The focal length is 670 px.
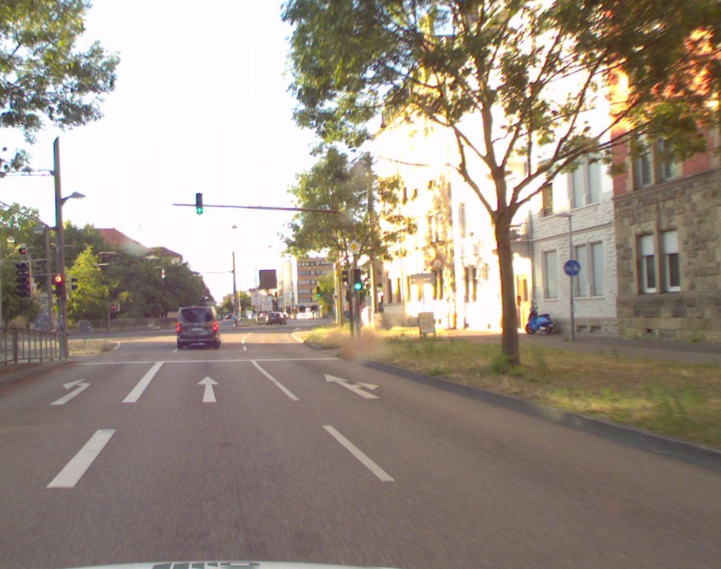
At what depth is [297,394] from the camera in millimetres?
12799

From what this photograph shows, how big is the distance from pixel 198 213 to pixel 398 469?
1988cm

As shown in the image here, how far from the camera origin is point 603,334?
1098 inches

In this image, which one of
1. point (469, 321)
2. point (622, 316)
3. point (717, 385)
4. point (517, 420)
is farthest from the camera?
point (469, 321)

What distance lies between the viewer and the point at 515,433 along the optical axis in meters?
8.87

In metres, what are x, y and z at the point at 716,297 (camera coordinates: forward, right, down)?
(22.54, 9.80, 0.45)

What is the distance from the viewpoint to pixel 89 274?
221ft

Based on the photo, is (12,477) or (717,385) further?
(717,385)

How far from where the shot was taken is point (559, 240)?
30774 mm

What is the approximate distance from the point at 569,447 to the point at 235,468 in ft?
12.5

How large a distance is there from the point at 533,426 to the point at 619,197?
1910 centimetres

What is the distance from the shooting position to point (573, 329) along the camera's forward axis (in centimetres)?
2966

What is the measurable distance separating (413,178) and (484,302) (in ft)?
43.1

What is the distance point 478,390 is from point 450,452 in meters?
5.19

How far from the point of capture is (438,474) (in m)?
6.61

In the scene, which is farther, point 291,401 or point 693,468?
point 291,401

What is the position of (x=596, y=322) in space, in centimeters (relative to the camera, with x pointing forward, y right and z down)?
(2830, 842, 146)

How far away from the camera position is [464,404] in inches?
457

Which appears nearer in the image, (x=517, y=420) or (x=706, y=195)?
(x=517, y=420)

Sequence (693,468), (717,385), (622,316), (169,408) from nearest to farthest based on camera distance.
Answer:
(693,468)
(169,408)
(717,385)
(622,316)

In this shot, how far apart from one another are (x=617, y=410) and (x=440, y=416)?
2218mm

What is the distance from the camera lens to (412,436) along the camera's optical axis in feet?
28.1

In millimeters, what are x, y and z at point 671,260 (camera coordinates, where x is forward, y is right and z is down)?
(24862, 9545, -720)
